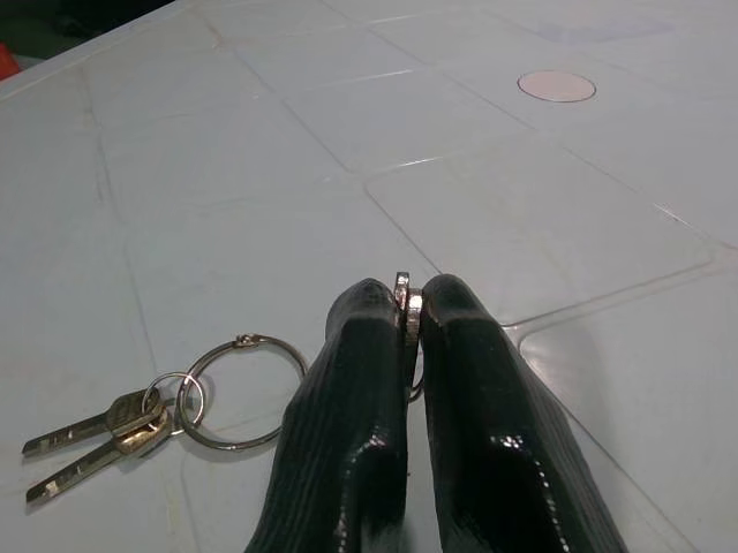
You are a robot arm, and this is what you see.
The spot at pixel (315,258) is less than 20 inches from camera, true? Yes
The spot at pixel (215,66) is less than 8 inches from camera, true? No
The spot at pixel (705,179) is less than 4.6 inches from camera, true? No
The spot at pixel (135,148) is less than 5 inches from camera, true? No
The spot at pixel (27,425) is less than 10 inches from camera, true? Yes
